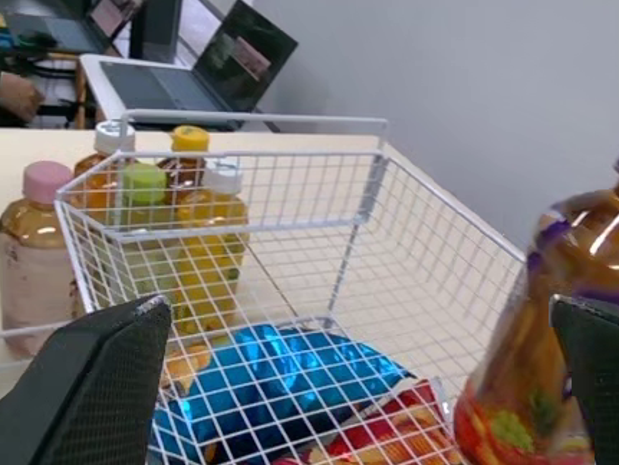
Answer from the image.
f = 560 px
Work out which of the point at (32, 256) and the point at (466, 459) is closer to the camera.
I'd say the point at (466, 459).
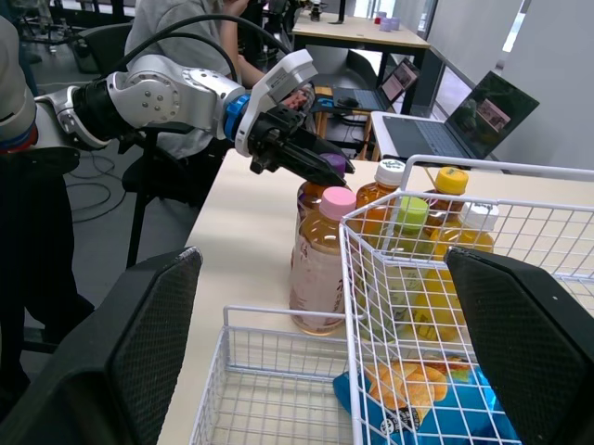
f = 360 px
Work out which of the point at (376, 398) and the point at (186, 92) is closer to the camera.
I'd say the point at (376, 398).
